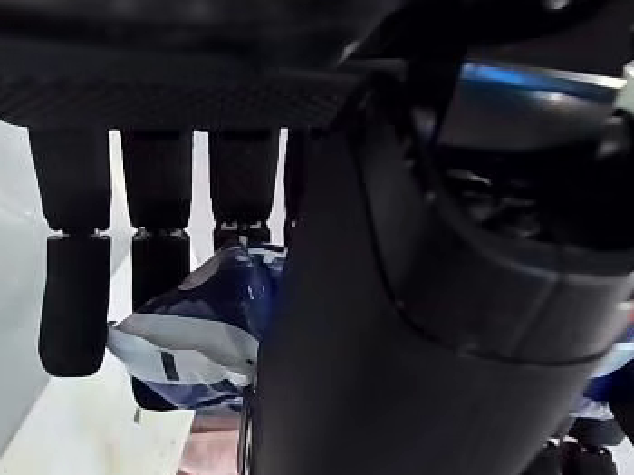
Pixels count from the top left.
> Along the viewing direction, how far away is pixel (55, 229)?
[A] 5 centimetres [B] 10 centimetres [C] 7 centimetres [D] 14 centimetres
D
> Need the farther of pixel (46, 329) and pixel (524, 437) from the camera.
[A] pixel (524, 437) [B] pixel (46, 329)
B
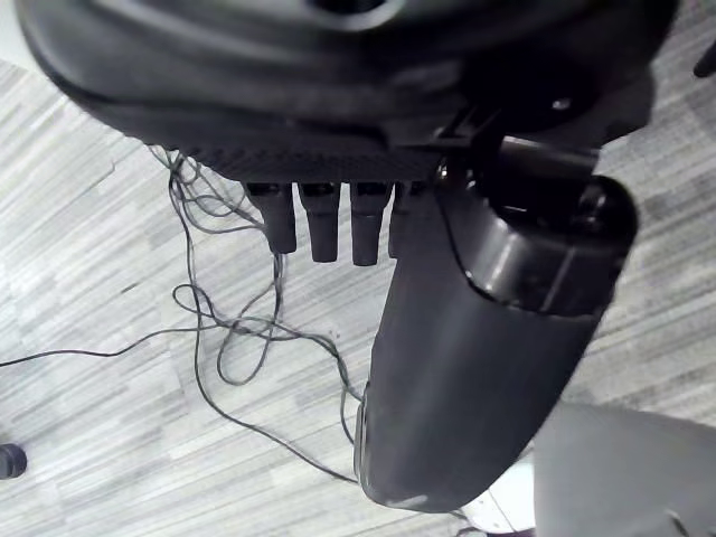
> Along the viewing direction, how far away is pixel (250, 297)?
[A] 35 centimetres [B] 72 centimetres [C] 150 centimetres
B
> Need the farther of pixel (655, 386) and pixel (109, 349) from the camera.
[A] pixel (655, 386) [B] pixel (109, 349)
B
